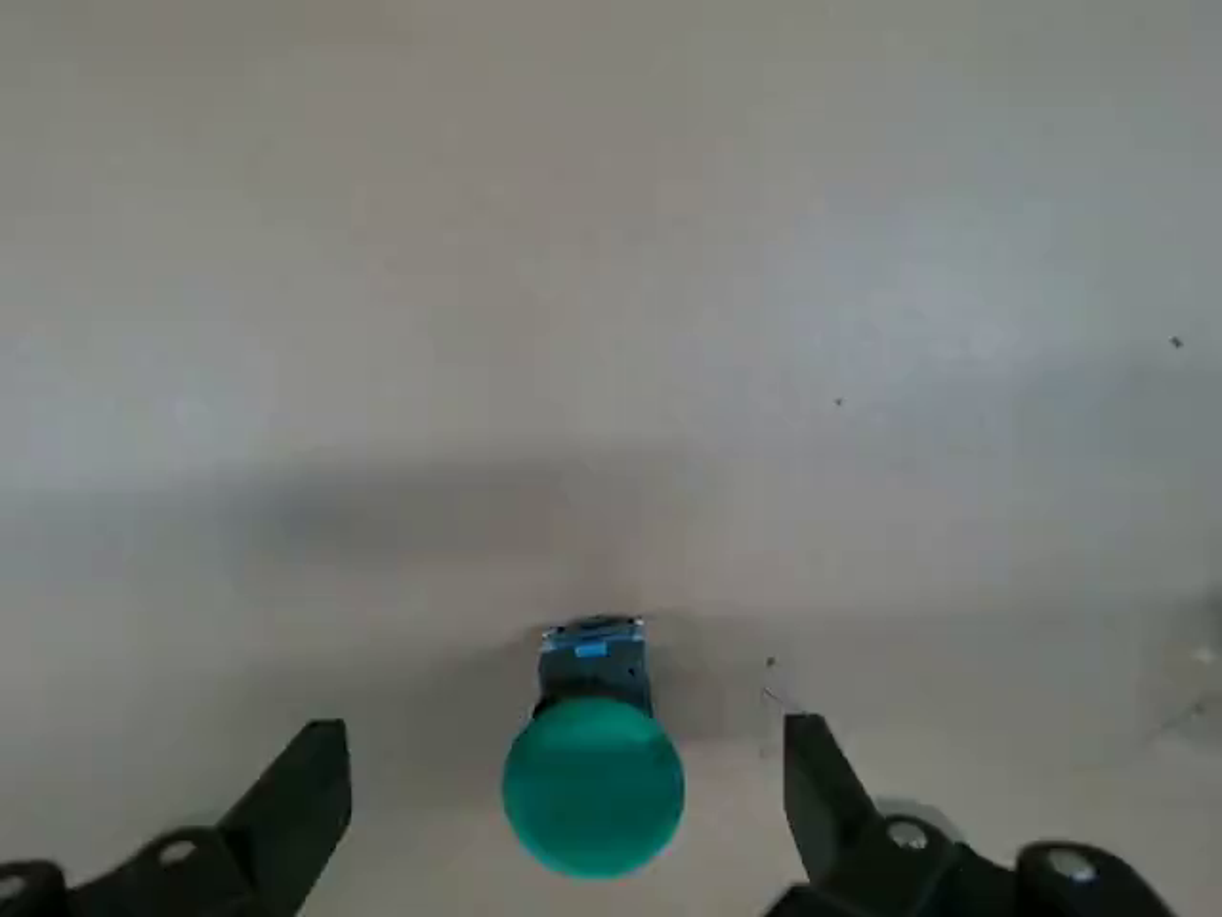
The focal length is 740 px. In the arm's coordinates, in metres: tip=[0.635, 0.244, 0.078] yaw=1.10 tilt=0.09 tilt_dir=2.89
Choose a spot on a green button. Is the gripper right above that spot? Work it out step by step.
Green button: pixel (592, 788)
Spot straight below the gripper: (572, 720)
Gap right in the image ~ 0.004 m
Gap up in the image ~ -0.012 m
Image right, in the arm's axes = (cos(yaw), sin(yaw)) = (cos(1.10), sin(1.10)) = (0.454, 0.891)
Image up, in the arm's axes = (-sin(yaw), cos(yaw)) = (-0.891, 0.454)
Move = gap right * image right + gap up * image up = 0.004 * (0.454, 0.891) + (-0.012) * (-0.891, 0.454) = (0.013, -0.002) m
Goal = tip + move = (0.635, 0.244) + (0.013, -0.002) = (0.648, 0.242) m
Distance to move = sqrt(0.013**2 + (-0.002)**2) = 0.013 m
Lined up (within 0.02 m)? 0.013 < 0.02, so yes
